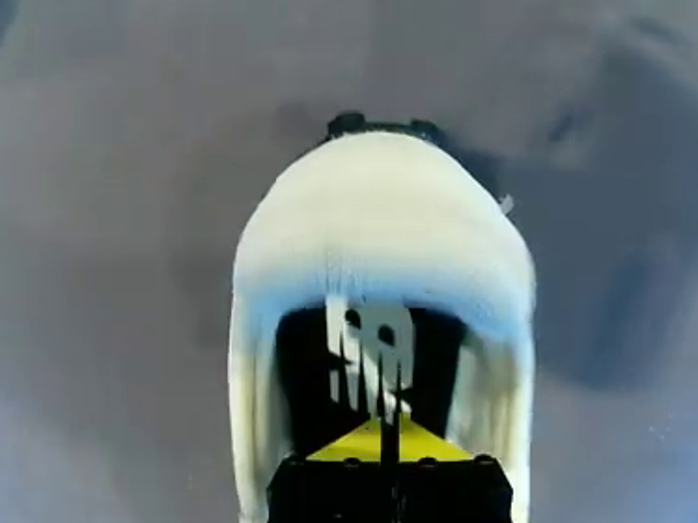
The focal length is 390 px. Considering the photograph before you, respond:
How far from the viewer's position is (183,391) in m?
0.17

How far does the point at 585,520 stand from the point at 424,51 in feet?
0.97

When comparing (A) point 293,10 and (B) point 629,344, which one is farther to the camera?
(B) point 629,344

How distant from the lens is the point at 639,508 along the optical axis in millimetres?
187

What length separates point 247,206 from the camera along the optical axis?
6.29 inches

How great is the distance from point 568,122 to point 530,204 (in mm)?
45

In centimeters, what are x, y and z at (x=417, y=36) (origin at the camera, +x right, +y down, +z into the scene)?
(2.7, -9.7, 14.8)

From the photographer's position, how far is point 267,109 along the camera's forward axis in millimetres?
154

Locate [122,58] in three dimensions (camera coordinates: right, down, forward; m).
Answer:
(-0.113, -0.098, 0.150)

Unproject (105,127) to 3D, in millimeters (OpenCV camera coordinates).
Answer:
(-118, -64, 155)

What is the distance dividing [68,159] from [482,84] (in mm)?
201

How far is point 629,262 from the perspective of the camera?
16.1cm

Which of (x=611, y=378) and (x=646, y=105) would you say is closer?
(x=646, y=105)

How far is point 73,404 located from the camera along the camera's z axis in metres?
0.18

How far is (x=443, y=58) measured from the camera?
14.9 cm

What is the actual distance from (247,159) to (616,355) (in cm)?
20.5

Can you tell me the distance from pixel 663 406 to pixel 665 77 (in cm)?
19.7

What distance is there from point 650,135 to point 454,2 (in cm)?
11.9

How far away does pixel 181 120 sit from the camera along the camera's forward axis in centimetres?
15.5

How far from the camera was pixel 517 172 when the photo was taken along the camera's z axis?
156 mm
